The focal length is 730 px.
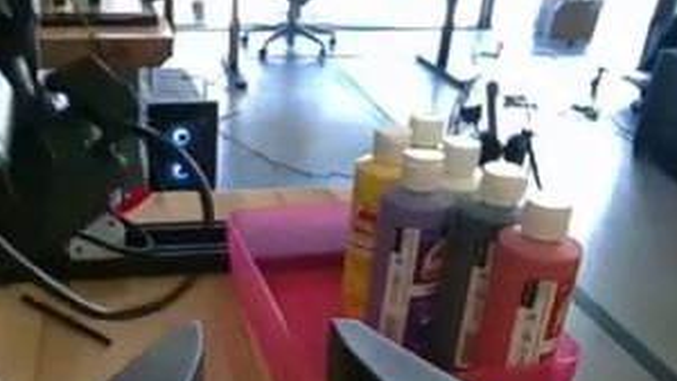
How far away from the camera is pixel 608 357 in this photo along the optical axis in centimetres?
211.6

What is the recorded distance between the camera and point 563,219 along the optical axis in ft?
1.511

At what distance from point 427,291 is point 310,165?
262.3 cm

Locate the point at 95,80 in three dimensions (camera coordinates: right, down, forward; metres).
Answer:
(-0.163, -0.075, 0.479)

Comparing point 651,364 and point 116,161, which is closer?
point 116,161

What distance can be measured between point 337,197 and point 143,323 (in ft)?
1.081

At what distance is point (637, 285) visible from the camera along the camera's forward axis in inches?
99.48

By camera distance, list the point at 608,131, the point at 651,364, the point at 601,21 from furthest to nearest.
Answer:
the point at 601,21
the point at 608,131
the point at 651,364

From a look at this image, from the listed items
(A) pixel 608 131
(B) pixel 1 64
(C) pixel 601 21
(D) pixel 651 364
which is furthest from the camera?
(C) pixel 601 21

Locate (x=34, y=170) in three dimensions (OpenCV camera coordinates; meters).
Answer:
(-0.172, -0.012, 0.396)

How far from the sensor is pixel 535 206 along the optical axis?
0.460 metres

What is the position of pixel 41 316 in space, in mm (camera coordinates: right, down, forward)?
(-244, 104, 572)

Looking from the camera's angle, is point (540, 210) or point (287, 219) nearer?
point (540, 210)

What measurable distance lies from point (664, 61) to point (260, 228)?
3343 mm

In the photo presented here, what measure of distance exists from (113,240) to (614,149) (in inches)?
136.66

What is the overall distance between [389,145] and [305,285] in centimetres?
17.4

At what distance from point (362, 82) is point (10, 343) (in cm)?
400.0

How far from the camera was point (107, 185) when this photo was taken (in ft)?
1.344

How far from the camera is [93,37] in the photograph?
1.509m

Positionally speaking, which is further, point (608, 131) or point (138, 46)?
point (608, 131)

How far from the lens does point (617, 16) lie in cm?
453.9

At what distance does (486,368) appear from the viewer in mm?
468

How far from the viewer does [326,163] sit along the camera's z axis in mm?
3185
